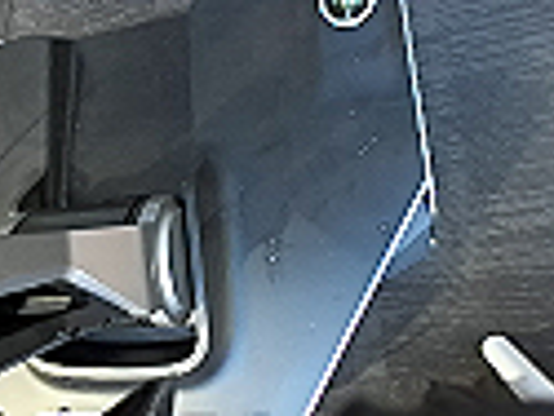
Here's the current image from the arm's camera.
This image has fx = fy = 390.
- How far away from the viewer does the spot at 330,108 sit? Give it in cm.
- Somewhere near 40.2 cm.
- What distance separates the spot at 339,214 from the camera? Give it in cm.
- 38.8 cm.
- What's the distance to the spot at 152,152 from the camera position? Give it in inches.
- Looks like 17.8 in.
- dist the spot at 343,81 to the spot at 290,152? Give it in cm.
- ~8.9 cm
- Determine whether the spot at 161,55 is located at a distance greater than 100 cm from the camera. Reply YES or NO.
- NO
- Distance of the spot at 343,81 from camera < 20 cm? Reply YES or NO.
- NO
